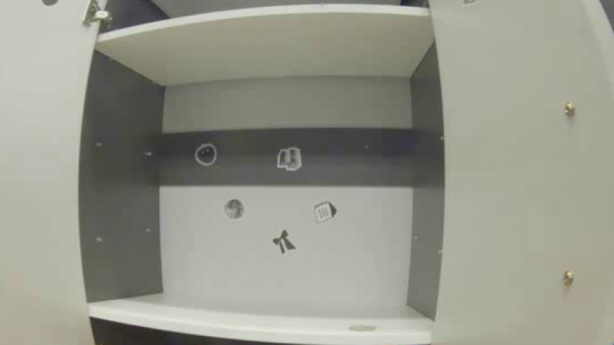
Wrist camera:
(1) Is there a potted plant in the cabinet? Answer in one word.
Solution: No
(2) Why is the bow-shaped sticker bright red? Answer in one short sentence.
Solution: The bow-shaped sticker is dark grey or black, not bright red.
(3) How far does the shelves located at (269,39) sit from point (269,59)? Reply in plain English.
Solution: 8.4 centimeters or so.
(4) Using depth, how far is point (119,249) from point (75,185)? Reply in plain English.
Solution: Looks like 18.5 centimeters.
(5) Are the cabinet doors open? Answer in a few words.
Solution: Yes, they are open.
